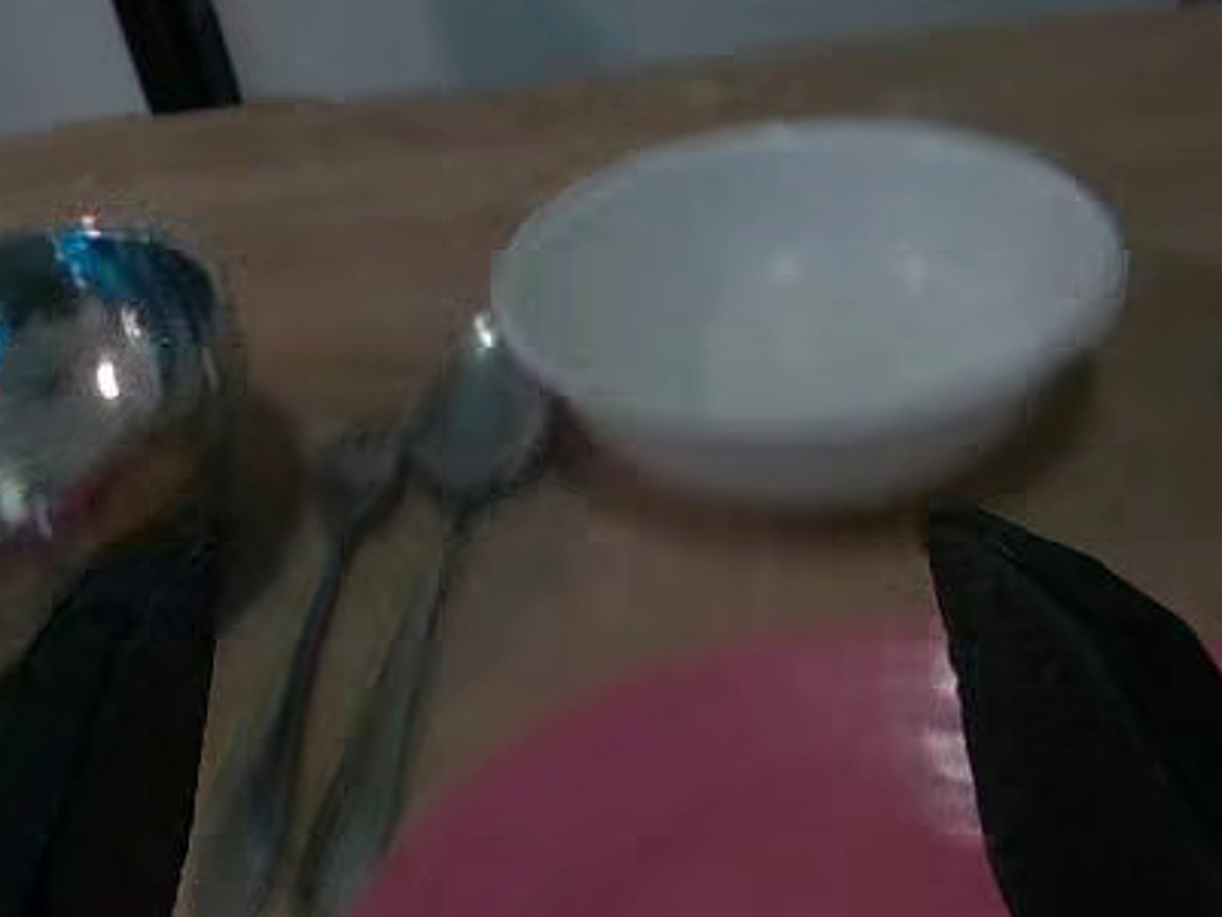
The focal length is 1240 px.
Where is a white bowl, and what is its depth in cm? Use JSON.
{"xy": [790, 312], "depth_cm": 35.8}
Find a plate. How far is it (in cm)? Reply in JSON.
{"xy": [708, 906], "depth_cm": 21.0}
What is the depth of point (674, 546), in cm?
30.9
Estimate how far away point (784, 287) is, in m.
0.364
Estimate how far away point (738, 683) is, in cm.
23.8
